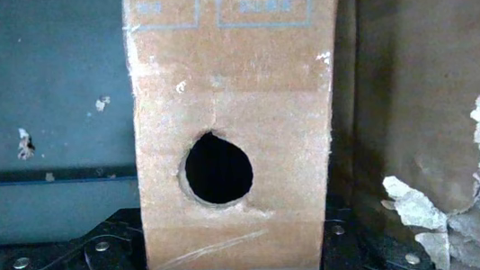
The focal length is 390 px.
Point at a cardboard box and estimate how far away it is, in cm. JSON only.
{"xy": [230, 14], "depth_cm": 8.9}
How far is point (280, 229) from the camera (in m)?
0.105
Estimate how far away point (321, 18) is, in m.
0.088
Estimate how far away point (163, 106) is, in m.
0.095
